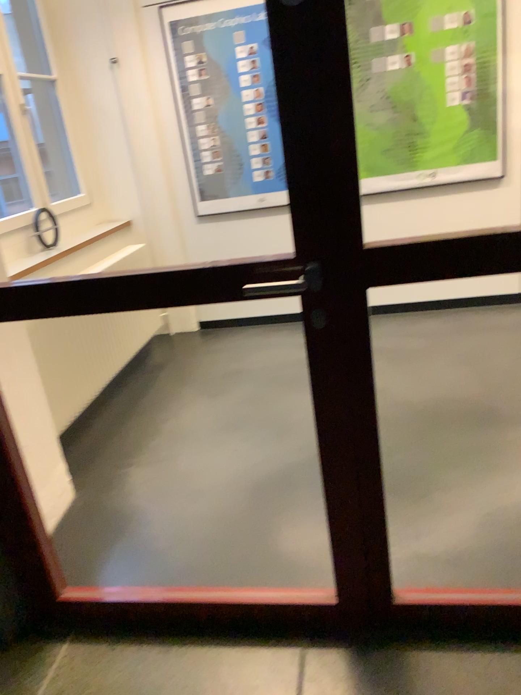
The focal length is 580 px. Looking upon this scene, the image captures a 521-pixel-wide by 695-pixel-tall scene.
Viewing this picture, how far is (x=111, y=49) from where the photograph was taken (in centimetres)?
366

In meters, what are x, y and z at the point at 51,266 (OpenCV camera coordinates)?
(-1.19, -0.42, 3.31)

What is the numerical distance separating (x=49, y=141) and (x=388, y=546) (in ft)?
11.3

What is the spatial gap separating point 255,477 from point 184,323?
2.17 m

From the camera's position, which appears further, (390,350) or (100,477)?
(390,350)

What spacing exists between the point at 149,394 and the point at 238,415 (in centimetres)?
68

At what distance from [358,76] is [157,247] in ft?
5.71

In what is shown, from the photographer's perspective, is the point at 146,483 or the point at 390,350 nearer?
the point at 146,483

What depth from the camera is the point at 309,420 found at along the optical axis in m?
2.81

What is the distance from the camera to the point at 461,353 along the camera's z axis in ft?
11.0

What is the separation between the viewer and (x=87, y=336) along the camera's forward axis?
315cm

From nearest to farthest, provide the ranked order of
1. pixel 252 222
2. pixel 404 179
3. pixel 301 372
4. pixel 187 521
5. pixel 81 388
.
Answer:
pixel 187 521, pixel 81 388, pixel 301 372, pixel 404 179, pixel 252 222

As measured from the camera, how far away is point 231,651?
5.37ft

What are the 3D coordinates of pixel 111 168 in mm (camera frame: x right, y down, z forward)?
(-1012, -1172, 3936)

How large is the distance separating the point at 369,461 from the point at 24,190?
3.46m

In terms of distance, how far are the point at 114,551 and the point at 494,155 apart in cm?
312

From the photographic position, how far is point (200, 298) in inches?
53.3

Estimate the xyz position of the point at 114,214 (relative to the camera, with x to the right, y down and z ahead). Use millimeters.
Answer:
(-1019, -879, 4039)

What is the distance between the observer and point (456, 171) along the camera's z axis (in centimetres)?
363

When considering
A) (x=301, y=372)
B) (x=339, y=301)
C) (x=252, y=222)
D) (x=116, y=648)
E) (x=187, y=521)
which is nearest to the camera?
(x=339, y=301)

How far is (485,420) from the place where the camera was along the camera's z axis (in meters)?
2.62

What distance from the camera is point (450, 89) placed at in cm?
347

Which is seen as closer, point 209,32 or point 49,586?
point 49,586
